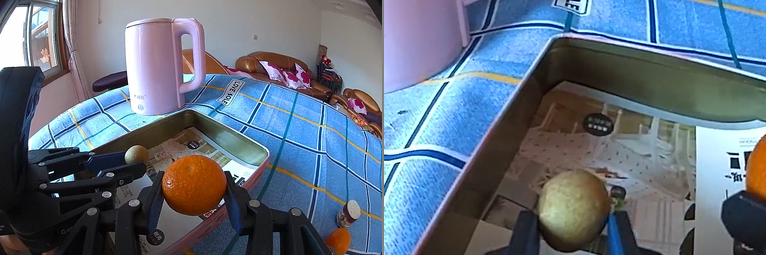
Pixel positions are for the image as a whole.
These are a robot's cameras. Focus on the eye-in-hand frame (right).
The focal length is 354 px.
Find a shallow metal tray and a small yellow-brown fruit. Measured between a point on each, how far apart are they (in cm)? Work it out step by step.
Shallow metal tray: pixel (663, 61), depth ≈ 20.3 cm
Small yellow-brown fruit: pixel (574, 207), depth ≈ 11.3 cm
Difference in the image plane ≈ 8.6 cm
Depth difference = 20.3 - 11.3 = 9.0 cm
Total distance = sqrt(difference in the image plane^2 + depth difference^2) = sqrt(8.6^2 + 9.0^2) = 12.4 cm
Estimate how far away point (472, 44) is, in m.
0.286
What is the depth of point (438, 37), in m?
0.242
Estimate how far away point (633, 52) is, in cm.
20.5
